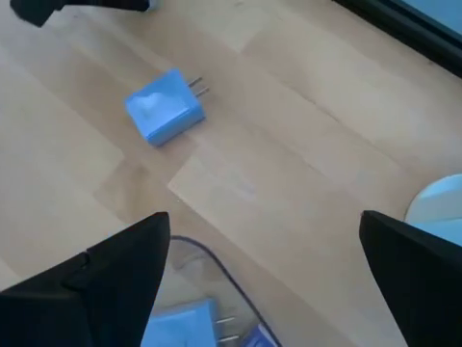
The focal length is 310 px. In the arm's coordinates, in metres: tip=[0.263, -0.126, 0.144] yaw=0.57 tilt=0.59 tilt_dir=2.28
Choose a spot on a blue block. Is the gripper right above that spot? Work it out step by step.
Blue block: pixel (165, 107)
Where the gripper would land: (268, 235)
Offset right in the image ≈ -0.085 m
Offset up in the image ≈ 0.104 m
Image right, in the arm's axes = (cos(yaw), sin(yaw)) = (cos(0.57), sin(0.57)) = (0.842, 0.540)
Image up, in the arm's axes = (-sin(yaw), cos(yaw)) = (-0.540, 0.842)
Move = offset right · image right + offset up · image up = -0.085 · (0.842, 0.540) + 0.104 · (-0.540, 0.842) = (-0.128, 0.042) m
New position = tip + move = (0.263, -0.126) + (-0.128, 0.042) = (0.135, -0.084) m
Distance to move = √((-0.128)² + 0.042²) = 0.135 m
Lined up (within 0.02 m)? 0.135 ≥ 0.02, so no
